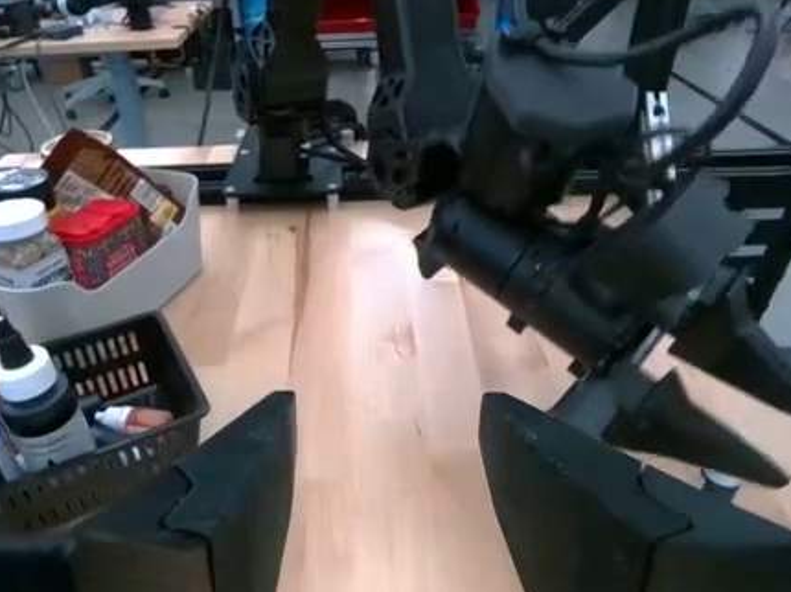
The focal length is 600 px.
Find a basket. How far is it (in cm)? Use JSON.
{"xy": [122, 363], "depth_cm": 39.8}
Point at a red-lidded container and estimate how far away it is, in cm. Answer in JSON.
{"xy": [98, 230], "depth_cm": 43.5}
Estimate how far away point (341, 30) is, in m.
4.305
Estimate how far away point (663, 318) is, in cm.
28.7
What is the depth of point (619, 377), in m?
0.278
